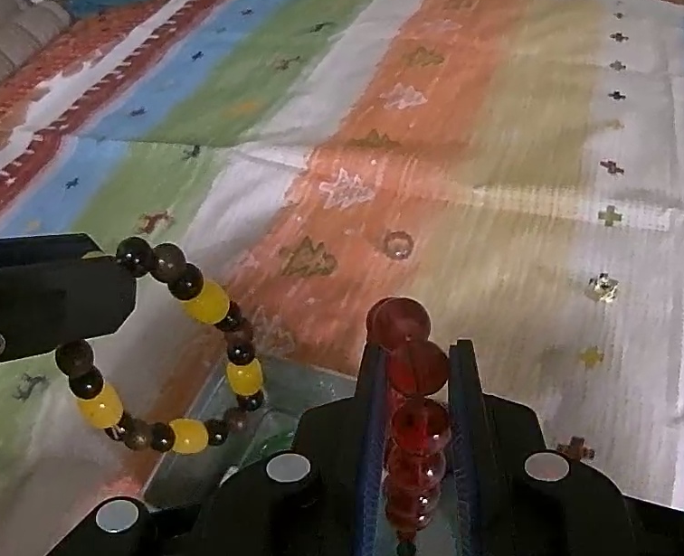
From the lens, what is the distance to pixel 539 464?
0.253ft

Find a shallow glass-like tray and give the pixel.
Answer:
[246,452]

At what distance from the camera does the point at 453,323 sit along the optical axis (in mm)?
325

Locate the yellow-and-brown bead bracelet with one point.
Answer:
(175, 353)

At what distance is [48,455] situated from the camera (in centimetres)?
29.3

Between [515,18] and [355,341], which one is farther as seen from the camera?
[515,18]

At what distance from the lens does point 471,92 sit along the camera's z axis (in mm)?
469

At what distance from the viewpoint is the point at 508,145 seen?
1.358 ft

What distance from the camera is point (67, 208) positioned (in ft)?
1.498

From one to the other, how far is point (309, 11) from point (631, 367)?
1.837 feet

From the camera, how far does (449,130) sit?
43.9 centimetres

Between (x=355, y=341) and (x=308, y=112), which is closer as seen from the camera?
(x=355, y=341)

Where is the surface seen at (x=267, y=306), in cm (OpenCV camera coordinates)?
(-4.7, 1.8, 34.8)

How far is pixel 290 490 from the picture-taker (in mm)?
76

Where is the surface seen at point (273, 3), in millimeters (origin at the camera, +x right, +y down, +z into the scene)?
(-100, -358, 670)

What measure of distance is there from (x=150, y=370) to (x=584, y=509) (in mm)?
298

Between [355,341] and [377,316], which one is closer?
[377,316]

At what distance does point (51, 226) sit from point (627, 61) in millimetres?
566

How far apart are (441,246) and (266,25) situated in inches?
16.51
